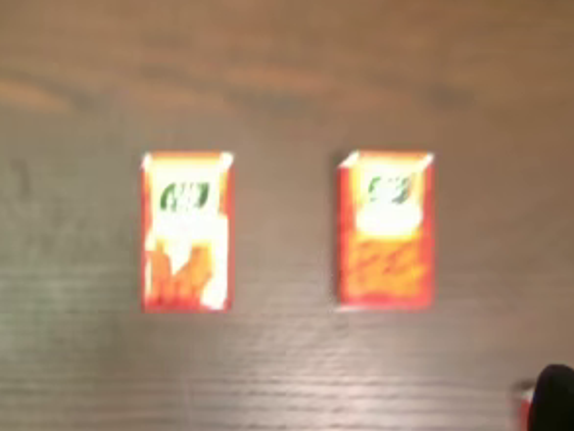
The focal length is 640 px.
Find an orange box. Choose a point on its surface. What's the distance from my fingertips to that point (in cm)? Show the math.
Where the fingertips would meet: at (211, 401), depth ≈ 9.6 cm
Orange box: at (187, 177), depth ≈ 26.4 cm
Forward = object depth - fingertip depth = 26.4 - 9.6 = 16.8 cm
Right of the fingertips ≈ -1.0 cm
Down from the fingertips ≈ -3.1 cm
Straight-line distance = √(forward² + right² + down²) = √(16.8² + (-1.0)² + (-3.1)²) = 17.1 cm
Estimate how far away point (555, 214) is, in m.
0.288
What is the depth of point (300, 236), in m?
0.278
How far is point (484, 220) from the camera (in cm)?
28.5
